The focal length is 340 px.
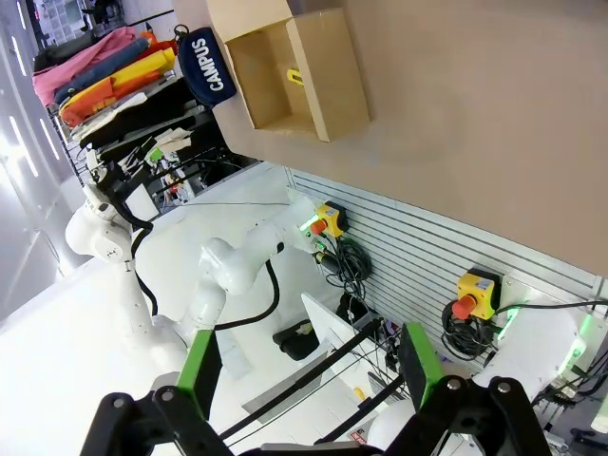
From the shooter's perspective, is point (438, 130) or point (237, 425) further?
point (237, 425)

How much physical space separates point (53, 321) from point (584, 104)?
2379 mm

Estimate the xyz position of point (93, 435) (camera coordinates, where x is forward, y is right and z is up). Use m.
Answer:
(0.081, -0.067, -0.064)

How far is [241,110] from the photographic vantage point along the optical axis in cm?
85.5

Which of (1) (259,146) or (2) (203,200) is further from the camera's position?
(2) (203,200)

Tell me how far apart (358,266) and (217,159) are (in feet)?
8.771

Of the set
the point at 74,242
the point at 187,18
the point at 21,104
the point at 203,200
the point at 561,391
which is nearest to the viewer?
the point at 561,391

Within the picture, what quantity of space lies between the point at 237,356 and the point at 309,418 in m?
0.706

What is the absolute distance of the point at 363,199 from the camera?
87.8 centimetres

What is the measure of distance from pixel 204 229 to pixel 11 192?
2868 mm

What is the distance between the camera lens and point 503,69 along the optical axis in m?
0.280

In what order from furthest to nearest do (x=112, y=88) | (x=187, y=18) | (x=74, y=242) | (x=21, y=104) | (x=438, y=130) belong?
(x=21, y=104) → (x=112, y=88) → (x=187, y=18) → (x=74, y=242) → (x=438, y=130)

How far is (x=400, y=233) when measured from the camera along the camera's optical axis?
32.35 inches

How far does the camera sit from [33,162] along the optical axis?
13.479ft

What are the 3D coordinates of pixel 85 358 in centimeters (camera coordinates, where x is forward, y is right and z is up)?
(179.9, -141.3, -79.5)

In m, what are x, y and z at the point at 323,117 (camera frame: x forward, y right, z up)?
(0.448, 0.025, 0.159)

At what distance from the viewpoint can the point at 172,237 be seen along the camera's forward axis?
6.456 ft

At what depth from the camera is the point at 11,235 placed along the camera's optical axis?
8.203ft

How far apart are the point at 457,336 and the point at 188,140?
1855 millimetres

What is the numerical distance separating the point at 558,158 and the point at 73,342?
2370 millimetres

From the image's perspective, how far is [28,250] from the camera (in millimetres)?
2802

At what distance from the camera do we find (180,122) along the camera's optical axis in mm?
1988
